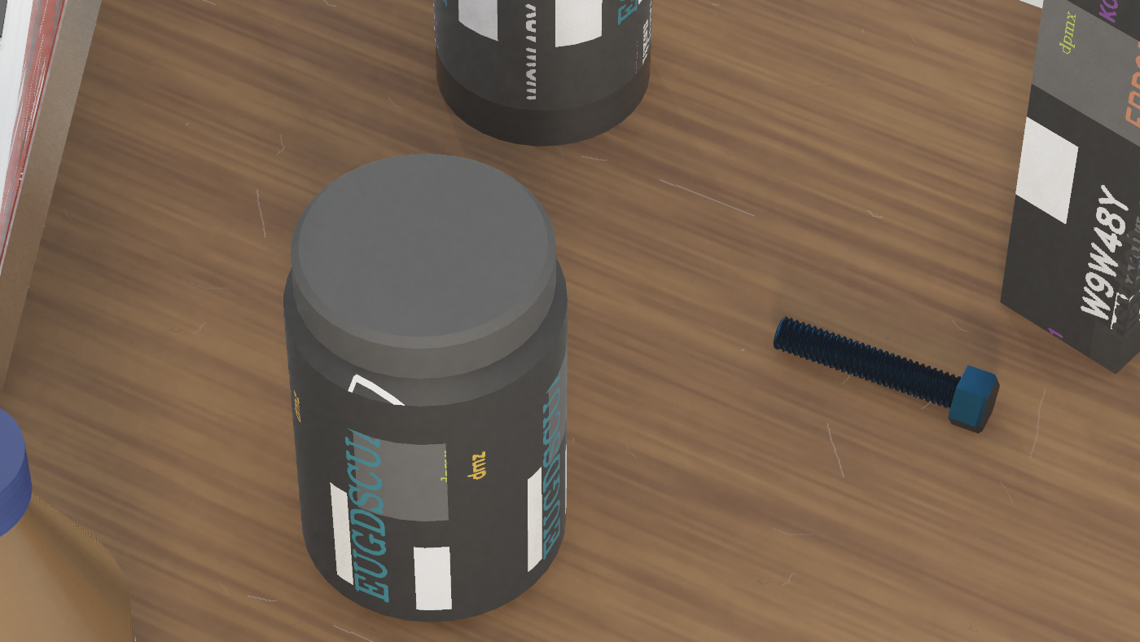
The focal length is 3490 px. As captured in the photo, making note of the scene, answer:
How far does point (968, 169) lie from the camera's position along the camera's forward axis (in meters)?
1.03

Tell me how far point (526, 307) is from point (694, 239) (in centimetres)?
17.5

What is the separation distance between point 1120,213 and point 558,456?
16.7 centimetres

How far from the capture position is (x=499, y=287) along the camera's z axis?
0.85 m

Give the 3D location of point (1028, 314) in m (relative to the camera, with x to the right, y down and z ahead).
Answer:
(0.130, -0.002, 0.989)

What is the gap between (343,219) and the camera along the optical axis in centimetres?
86.1

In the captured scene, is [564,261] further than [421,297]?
Yes

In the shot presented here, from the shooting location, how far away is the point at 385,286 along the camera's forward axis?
2.777 ft

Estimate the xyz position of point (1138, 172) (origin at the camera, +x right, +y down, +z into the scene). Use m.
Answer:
(0.150, -0.039, 0.920)

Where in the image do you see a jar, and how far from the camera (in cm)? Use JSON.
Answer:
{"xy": [428, 386], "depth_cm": 84.7}

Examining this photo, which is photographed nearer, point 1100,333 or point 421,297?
point 421,297

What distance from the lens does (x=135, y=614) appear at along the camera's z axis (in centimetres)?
92.1

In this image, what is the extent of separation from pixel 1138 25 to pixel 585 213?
19.7cm

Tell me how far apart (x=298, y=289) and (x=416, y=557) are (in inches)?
3.32

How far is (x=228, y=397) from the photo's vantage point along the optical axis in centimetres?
97.1

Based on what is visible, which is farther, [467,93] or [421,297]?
[467,93]

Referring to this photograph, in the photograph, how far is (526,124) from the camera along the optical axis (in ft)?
3.38

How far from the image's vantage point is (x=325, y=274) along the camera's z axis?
84.9 centimetres
